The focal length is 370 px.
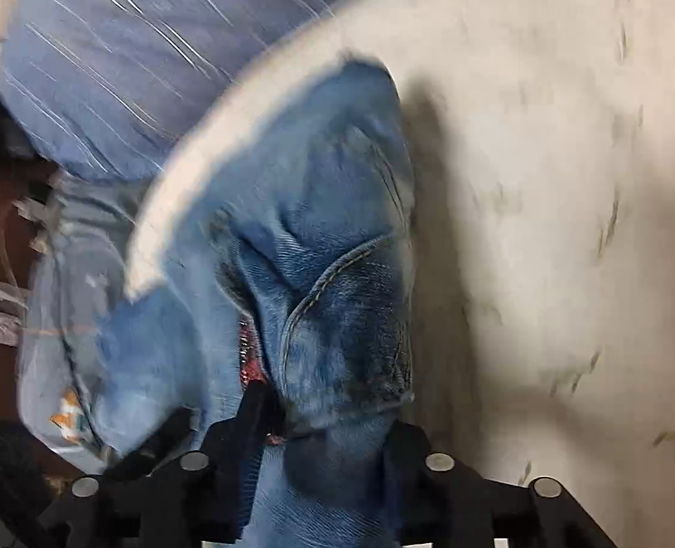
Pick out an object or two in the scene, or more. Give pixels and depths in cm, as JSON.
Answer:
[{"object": "jeans", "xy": [337, 316], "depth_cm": 10.4}]

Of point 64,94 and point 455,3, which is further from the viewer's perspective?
point 64,94

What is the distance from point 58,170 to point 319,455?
30.89 inches

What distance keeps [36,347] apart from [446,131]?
2.167 feet

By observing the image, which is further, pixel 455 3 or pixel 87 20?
pixel 87 20

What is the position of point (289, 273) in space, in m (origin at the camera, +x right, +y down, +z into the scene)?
(-0.015, 0.000, 0.115)

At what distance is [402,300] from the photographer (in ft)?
0.364

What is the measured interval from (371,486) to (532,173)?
0.118 m

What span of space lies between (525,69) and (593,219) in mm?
77

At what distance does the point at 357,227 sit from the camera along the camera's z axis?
0.112 m

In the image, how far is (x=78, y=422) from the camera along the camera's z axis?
0.415m

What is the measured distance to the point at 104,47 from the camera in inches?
13.27

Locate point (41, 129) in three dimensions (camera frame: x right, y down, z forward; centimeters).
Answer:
(-53.8, -28.0, 48.5)

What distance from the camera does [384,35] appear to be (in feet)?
0.673

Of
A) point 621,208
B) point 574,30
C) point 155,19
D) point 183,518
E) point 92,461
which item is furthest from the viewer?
point 92,461

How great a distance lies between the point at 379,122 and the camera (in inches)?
5.01

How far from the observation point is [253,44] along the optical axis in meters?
0.317

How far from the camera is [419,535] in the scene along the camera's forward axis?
6.4 centimetres
